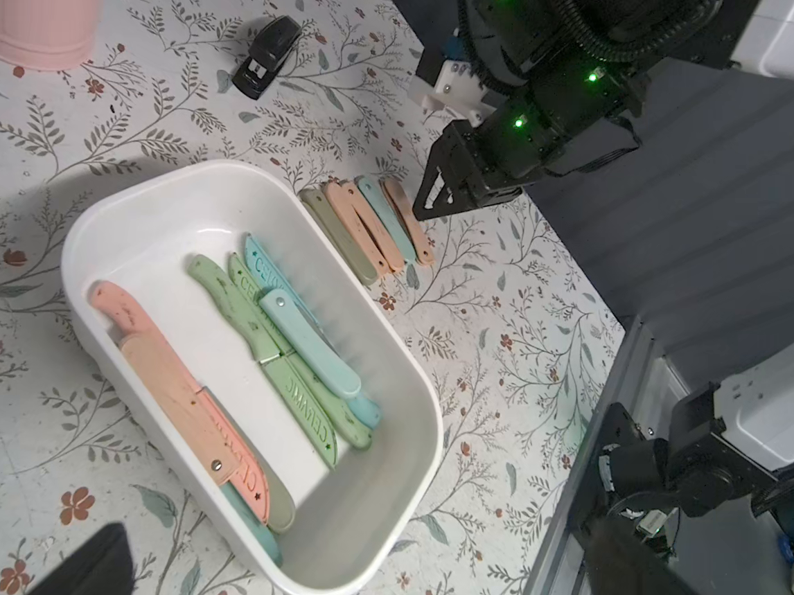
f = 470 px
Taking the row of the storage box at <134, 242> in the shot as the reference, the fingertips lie below it.
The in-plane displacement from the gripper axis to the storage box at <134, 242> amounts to 15 cm left and 3 cm down.
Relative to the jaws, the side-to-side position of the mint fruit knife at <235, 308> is 9 cm left.
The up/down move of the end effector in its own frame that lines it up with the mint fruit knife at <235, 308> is 8 cm down.
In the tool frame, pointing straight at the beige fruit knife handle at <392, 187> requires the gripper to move down.
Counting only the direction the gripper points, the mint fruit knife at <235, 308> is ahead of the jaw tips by 23 cm.
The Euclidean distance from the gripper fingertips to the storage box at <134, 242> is 27 cm.
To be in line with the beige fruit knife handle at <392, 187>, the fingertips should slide 4 cm right.
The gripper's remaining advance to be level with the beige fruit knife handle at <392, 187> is 43 cm.
